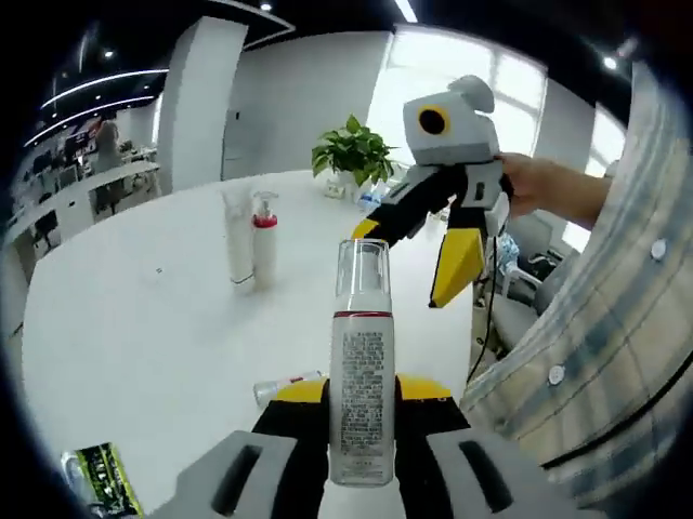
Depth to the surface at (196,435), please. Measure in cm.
15.6 cm
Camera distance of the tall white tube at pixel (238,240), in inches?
11.9 in
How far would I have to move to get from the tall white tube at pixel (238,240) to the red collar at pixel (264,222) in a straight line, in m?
0.051 m
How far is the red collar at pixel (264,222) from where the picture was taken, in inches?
12.9 in
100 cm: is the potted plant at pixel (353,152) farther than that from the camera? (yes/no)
no
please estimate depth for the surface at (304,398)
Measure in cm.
8.3 cm
